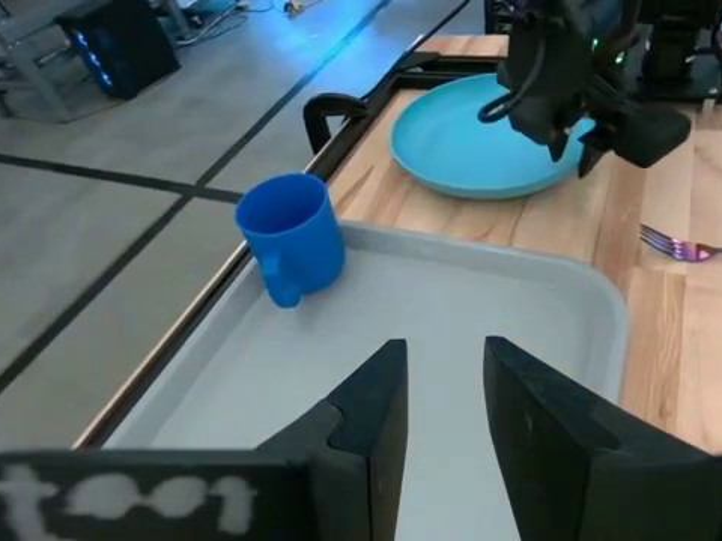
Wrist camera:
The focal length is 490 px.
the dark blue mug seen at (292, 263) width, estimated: 81 millimetres.
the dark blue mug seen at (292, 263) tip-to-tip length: 119 millimetres.
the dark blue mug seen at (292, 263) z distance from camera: 449 millimetres.
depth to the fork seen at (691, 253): 454 millimetres.
